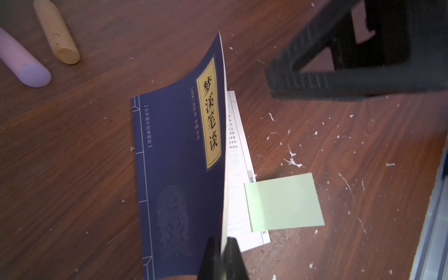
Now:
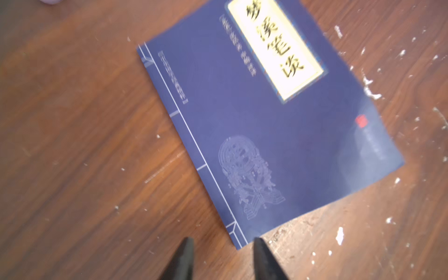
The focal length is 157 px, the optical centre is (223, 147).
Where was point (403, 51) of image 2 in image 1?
[316, 132]
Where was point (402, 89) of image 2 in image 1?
[316, 160]
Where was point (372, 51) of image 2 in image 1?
[295, 132]
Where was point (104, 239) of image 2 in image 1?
out of view
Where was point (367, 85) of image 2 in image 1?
[292, 157]
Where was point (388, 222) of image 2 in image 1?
[310, 267]
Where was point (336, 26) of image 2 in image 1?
[269, 113]
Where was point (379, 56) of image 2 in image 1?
[300, 135]
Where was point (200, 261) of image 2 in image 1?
out of view
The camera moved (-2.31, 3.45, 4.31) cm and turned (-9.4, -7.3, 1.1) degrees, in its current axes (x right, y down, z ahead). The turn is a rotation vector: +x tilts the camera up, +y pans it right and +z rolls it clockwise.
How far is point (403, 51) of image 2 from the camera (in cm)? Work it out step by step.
In image 1: (316, 132)
Lens distortion: small, but non-square pixels can throw off triangulation
Depth by eye ~ 16.4 cm
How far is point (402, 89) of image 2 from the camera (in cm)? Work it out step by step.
In image 1: (316, 160)
Lens distortion: small
With the camera's turn undone = (316, 160) rotated by (9.4, 7.3, -1.1) degrees = (346, 132)
Disparity in x = 346 - 402 = -56 px
Pixels from centre = 346 - 223 = 123 px
Depth = (focal length * move right - pixels from centre * move ahead) / disparity = (157 * (-2.31) - 123 * 4.31) / (-56) = (-362.67 - 530.13) / (-56) = -892.8 / (-56) = 15.9 cm
